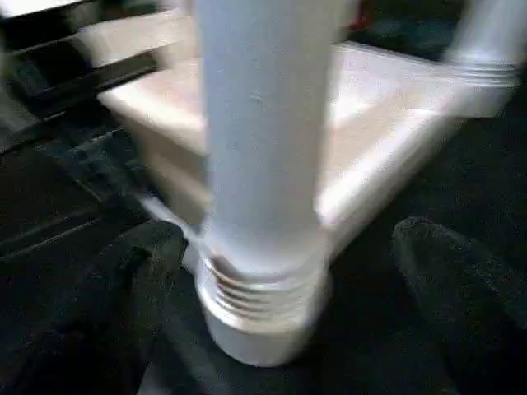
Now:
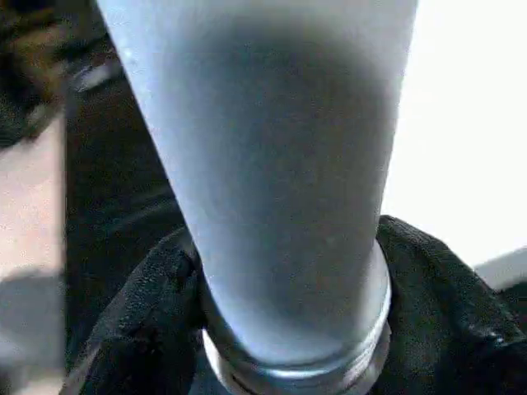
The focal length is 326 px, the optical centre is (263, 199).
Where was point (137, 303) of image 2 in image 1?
on the gripper
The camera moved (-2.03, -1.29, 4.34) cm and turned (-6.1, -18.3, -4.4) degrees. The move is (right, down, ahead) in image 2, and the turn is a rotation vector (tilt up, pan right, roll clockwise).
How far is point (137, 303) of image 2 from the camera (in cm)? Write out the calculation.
Match in image 1: it moves with the camera, so can't triangulate
Depth by eye ≈ 6.6 cm
